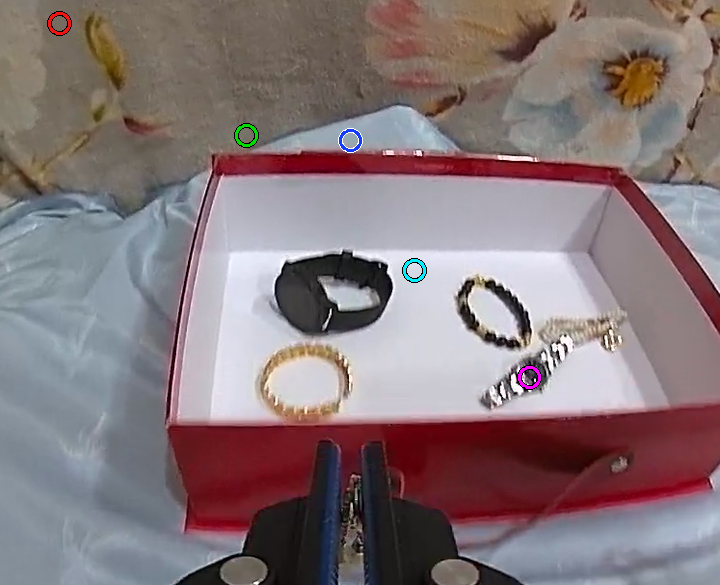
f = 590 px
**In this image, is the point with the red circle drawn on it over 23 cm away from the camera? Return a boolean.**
true

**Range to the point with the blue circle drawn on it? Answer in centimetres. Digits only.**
50.0

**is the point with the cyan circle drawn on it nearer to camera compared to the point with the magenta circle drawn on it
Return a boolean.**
false

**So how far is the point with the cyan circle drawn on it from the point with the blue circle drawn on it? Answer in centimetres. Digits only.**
12.9

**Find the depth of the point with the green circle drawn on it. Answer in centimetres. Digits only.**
51.6

